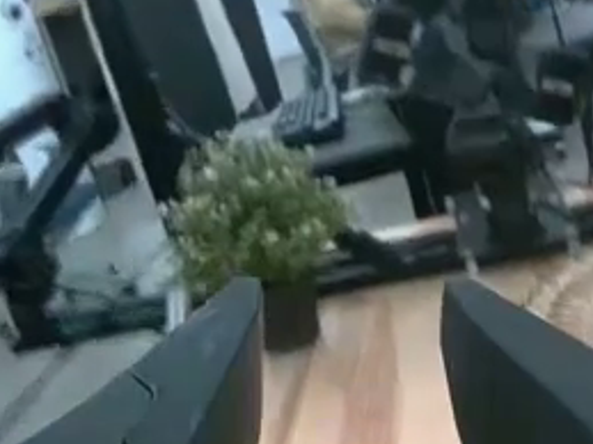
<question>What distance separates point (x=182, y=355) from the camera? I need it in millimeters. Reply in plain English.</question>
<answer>The camera is separated from point (x=182, y=355) by 80mm.</answer>
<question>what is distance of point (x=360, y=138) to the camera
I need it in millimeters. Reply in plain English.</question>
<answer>Relative to the camera, point (x=360, y=138) sits at a depth of 1245mm.</answer>
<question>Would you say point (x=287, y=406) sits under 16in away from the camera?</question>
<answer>no</answer>
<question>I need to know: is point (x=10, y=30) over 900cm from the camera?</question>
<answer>no</answer>
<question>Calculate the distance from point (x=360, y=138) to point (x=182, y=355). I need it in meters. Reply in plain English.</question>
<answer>The vector from point (x=360, y=138) to point (x=182, y=355) has a length of 1.182m.</answer>
